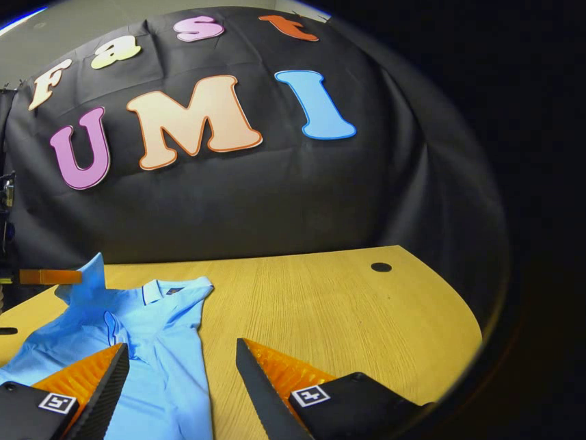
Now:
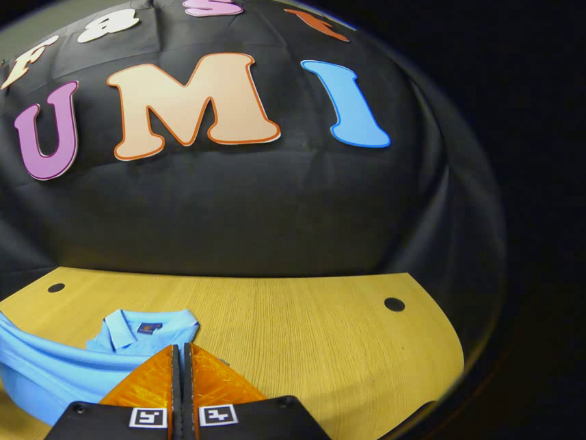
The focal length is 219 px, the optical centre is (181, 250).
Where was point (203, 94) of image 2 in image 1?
[201, 114]
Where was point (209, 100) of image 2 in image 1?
[206, 118]
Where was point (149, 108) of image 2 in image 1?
[162, 128]
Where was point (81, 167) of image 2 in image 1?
[112, 177]
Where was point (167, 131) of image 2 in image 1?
[178, 145]
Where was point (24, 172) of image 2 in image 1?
[63, 184]
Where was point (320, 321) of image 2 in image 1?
[310, 279]
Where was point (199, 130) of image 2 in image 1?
[201, 142]
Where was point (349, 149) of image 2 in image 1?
[319, 143]
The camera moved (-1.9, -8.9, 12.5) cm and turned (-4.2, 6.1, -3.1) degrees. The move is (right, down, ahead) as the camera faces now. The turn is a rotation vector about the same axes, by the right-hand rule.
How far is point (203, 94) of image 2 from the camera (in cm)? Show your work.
In image 1: (201, 114)
Lens distortion: too large to triangulate
Depth ≈ 34.8 cm
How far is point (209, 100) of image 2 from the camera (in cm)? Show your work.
In image 1: (206, 118)
Lens distortion: too large to triangulate
Depth ≈ 35.3 cm
